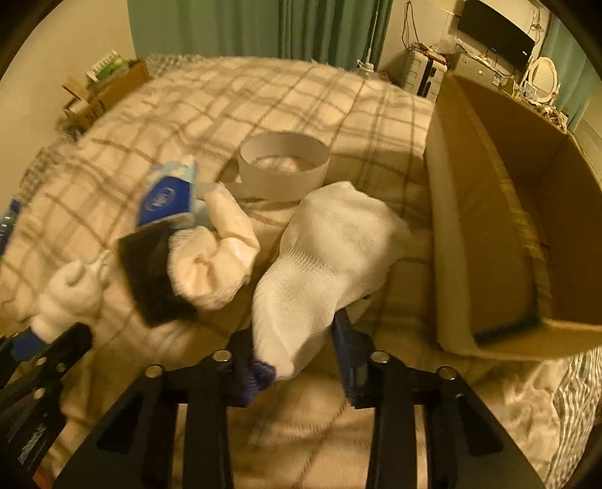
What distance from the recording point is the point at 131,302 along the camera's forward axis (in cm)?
15.1

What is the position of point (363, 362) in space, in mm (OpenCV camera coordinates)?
(23, 41, 77)

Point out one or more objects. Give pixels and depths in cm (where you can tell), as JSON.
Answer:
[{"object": "white round band-like container", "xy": [284, 169]}, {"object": "white knitted sock", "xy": [331, 248], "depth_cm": 11.4}, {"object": "rolled cream sock", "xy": [215, 260], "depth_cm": 12.6}, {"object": "open brown cardboard box", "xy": [500, 211]}]

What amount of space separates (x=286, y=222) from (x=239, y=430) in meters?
0.17

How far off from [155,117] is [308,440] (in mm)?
359

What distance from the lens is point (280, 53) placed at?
5.067 feet

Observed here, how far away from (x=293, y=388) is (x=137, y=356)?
11.7 centimetres

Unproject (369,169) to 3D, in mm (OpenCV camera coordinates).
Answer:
(70, -85, 220)

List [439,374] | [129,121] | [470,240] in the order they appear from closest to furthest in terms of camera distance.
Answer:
[439,374], [470,240], [129,121]

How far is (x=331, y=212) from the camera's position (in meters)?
0.13

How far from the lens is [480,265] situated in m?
0.09

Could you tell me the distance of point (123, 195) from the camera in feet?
0.62

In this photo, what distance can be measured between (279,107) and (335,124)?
0.07 metres

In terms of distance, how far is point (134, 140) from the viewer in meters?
0.20

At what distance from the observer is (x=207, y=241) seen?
13.2cm

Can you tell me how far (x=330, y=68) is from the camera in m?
0.32

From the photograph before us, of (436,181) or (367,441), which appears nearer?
(367,441)

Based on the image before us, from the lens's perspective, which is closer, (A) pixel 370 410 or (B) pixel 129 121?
(A) pixel 370 410
